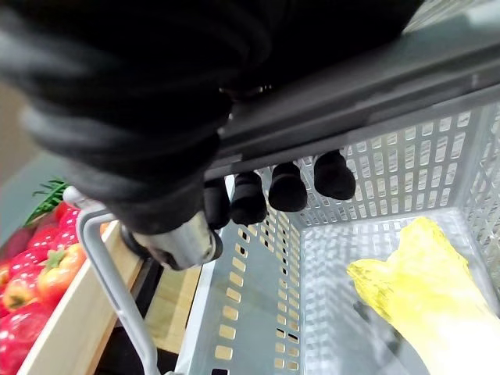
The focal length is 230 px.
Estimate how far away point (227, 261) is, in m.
0.21
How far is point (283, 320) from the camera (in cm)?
26.9
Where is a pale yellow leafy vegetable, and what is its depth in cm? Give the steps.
Location: (423, 291)
Edge pixels: (404, 336), (472, 279)
Apparent size = √((472 - 404)² + (336 - 279)²) = 89 px
Actual size ≈ 7.9 cm
Depth = focal length · actual size / apparent size = 230 · 7.9 / 89 = 20.4 cm
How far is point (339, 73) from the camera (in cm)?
6.3
